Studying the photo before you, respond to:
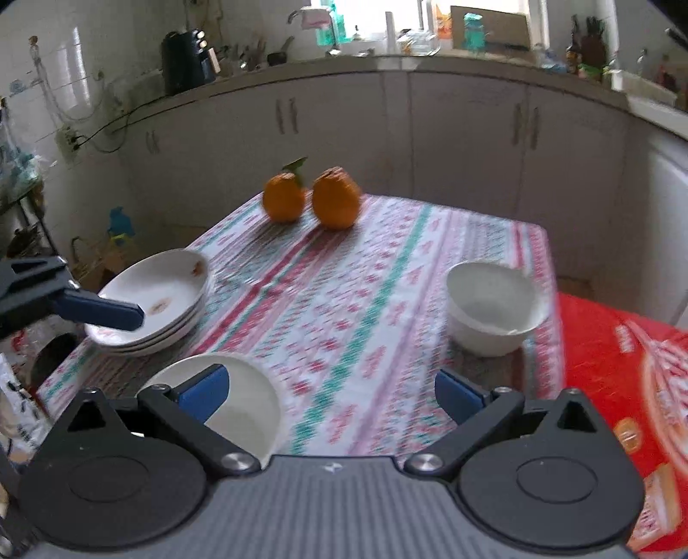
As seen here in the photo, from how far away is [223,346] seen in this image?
32.9 cm

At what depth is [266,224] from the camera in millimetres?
538

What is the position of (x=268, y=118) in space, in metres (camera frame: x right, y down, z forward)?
(-0.253, -0.684, 1.086)

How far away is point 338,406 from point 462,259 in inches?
10.55

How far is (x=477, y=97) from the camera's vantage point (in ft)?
2.532

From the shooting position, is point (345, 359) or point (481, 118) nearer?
point (345, 359)

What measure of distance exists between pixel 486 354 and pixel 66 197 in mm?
1961

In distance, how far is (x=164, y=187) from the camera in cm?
153.6

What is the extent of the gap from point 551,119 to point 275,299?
971 millimetres

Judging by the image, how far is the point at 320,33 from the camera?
1.164m

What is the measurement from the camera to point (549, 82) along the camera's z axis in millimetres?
613

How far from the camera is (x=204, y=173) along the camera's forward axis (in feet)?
4.517

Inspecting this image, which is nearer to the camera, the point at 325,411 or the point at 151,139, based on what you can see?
the point at 325,411

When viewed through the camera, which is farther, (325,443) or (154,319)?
(154,319)

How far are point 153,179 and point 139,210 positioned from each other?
0.954 ft

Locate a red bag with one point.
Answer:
(624, 366)

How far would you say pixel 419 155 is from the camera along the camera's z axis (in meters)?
0.983

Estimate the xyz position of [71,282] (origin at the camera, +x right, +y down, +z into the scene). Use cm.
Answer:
(-15.3, -0.7, 14.0)
